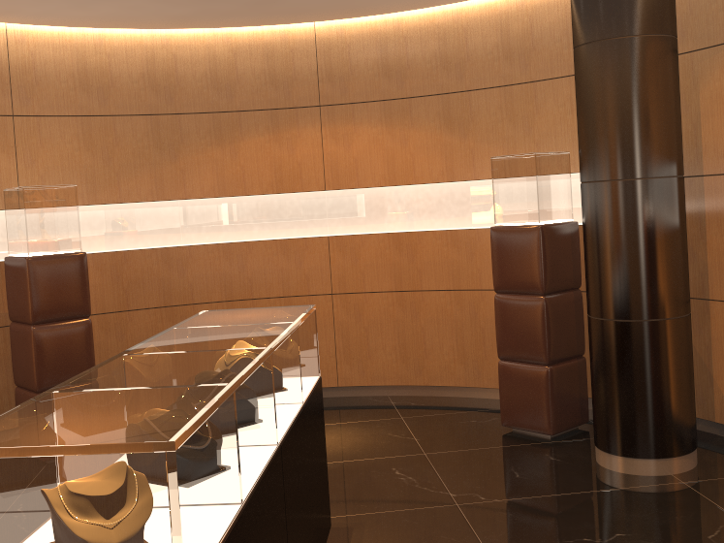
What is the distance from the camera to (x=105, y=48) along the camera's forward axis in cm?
715

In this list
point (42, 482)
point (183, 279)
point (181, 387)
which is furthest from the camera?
point (183, 279)

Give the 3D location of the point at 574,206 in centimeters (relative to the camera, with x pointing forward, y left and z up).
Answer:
(666, -164, 51)

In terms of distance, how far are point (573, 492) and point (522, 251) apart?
1.73 metres

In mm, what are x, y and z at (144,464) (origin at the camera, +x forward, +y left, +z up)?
(2011, 504, -448)

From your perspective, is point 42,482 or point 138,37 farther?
point 138,37

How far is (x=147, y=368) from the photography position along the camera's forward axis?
9.64ft

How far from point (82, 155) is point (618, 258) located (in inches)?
174

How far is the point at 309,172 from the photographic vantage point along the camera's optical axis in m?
7.56

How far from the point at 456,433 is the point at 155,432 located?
451 cm

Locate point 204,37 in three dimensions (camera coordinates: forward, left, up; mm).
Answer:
(7405, 1379, 2043)

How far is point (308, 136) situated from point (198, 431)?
219 inches

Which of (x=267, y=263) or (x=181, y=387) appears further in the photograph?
(x=267, y=263)

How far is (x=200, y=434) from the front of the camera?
221 cm

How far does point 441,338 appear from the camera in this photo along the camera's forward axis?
7438 millimetres

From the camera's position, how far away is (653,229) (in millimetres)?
5071

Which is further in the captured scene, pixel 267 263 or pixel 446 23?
pixel 267 263

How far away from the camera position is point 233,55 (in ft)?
24.5

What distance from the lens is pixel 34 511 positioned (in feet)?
6.70

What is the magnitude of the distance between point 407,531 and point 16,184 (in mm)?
4268

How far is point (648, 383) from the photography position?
203 inches

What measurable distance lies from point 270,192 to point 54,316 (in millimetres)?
2230

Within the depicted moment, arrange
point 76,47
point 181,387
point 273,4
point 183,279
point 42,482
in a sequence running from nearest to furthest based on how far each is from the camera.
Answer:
point 42,482 → point 181,387 → point 273,4 → point 76,47 → point 183,279
